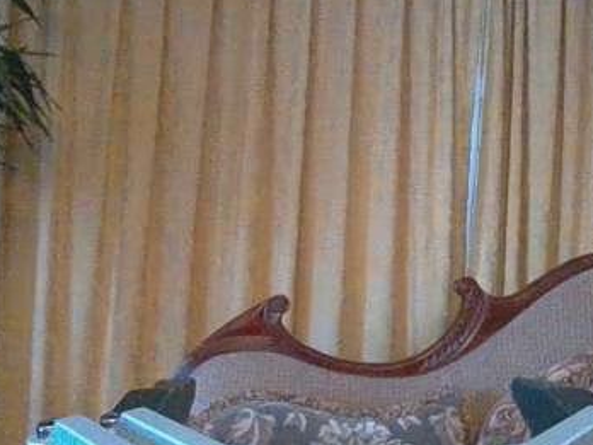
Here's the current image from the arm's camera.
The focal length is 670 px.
(1) How far off is point <314, 94> from whoever took this picture, in meters?
Solution: 2.45 m
(2) For this image, determine the depth of point <512, 433>. I need it in meters.
Solution: 1.62 m
(3) What's the z-distance of point <123, 137> from the camera, in meters?
Solution: 2.43 m
